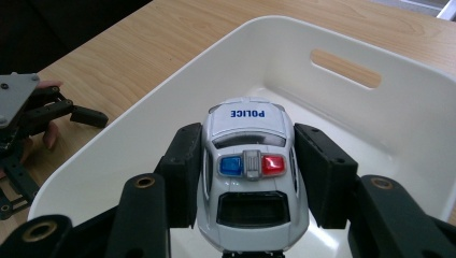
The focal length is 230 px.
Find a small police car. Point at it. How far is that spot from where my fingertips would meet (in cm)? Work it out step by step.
Where the fingertips would meet: pixel (246, 142), depth ≈ 11.2 cm
Small police car: pixel (252, 197), depth ≈ 7.9 cm
Ahead = object depth - fingertip depth = 7.9 - 11.2 = -3.3 cm
Right of the fingertips ≈ -0.1 cm
Down from the fingertips ≈ 1.7 cm
Straight-line distance = √(ahead² + right² + down²) = √((-3.3)² + (-0.1)² + 1.7²) = 3.7 cm
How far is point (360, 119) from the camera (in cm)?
24.6
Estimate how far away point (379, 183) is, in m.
0.066
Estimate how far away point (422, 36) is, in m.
0.326
